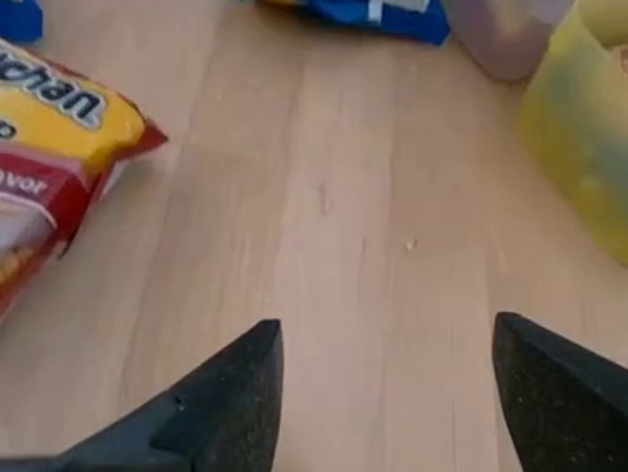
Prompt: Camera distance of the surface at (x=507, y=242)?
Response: 25.6 cm, roughly.

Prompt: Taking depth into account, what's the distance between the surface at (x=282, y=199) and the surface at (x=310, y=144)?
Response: They're about 3.5 cm apart.

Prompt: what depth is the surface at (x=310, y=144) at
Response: Estimated at 25.8 cm.

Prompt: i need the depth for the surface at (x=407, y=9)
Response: Close to 29.6 cm.

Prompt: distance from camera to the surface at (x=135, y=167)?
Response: It's roughly 23.0 cm from the lens.

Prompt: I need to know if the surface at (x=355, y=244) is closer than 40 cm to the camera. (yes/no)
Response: Yes.

